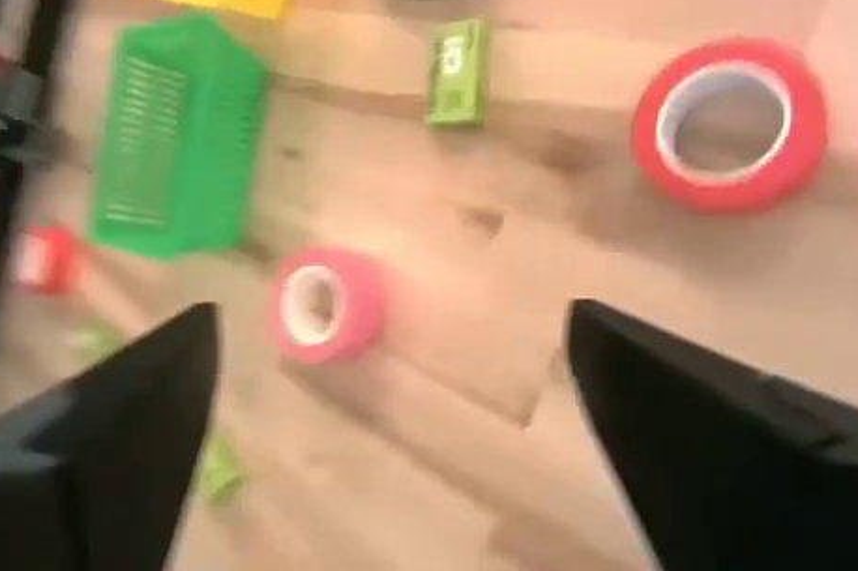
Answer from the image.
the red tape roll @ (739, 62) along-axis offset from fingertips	13.2 centimetres
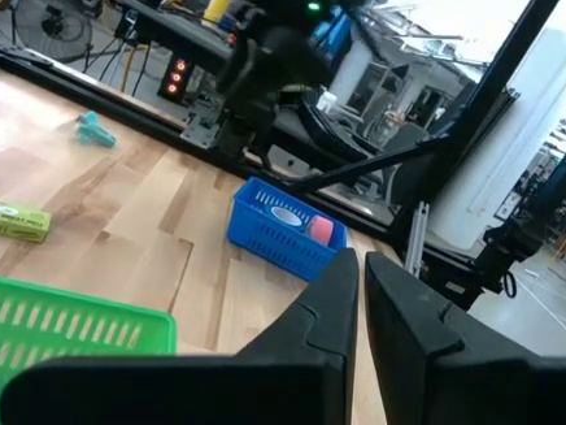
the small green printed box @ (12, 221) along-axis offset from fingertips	24.1 centimetres
